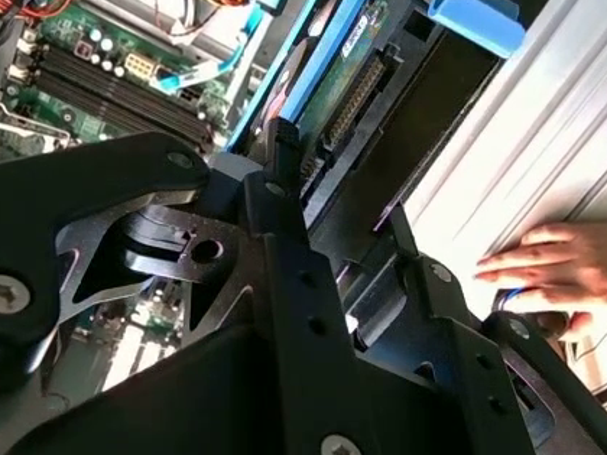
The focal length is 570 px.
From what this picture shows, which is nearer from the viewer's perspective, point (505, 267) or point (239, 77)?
point (239, 77)

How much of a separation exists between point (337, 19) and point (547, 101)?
0.339 meters

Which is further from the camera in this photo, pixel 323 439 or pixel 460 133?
pixel 460 133

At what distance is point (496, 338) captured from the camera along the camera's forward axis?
118 millimetres

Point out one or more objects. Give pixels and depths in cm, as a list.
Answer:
- disk (341,67): 15.3 cm

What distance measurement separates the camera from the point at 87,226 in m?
0.088

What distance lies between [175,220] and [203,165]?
0.014m

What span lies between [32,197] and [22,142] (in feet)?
1.314

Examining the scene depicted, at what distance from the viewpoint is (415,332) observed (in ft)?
0.376

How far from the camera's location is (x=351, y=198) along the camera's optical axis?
140 millimetres

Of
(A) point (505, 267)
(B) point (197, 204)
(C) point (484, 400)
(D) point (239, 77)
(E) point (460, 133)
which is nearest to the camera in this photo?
(C) point (484, 400)

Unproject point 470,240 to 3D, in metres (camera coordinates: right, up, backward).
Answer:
(0.147, -0.011, -0.507)

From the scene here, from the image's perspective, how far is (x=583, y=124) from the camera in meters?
0.456

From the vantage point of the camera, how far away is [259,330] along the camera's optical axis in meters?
0.085

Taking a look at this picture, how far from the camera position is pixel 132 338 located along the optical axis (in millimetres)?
519

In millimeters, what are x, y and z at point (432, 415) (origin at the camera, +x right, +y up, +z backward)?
(20, -29, -88)

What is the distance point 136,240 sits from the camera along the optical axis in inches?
4.23

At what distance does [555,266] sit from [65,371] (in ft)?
1.325
